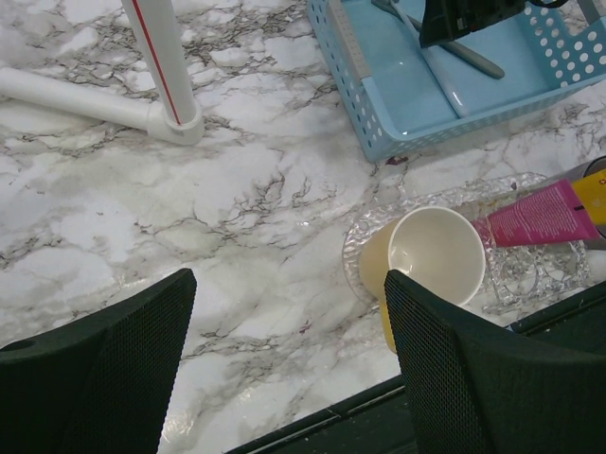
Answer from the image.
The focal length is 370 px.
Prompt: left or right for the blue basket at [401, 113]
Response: Right.

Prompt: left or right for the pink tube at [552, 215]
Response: Right.

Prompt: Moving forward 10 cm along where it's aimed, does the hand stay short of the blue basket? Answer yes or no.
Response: Yes.

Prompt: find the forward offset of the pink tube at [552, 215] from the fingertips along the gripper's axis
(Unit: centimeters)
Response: 10.0 cm.

